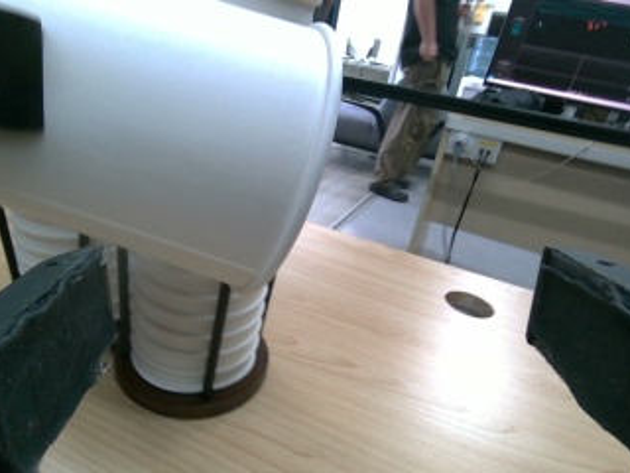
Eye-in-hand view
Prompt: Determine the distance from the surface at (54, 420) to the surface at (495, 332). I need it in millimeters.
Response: Around 421 mm, point to point.

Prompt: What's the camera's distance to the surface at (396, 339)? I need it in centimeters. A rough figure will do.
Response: Roughly 38 cm from the viewpoint.

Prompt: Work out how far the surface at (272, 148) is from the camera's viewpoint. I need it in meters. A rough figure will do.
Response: That's 0.11 m.

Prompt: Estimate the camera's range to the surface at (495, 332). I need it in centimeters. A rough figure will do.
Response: Approximately 42 cm.

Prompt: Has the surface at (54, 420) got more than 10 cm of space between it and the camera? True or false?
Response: False.

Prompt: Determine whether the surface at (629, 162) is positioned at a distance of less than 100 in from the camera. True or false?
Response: True.

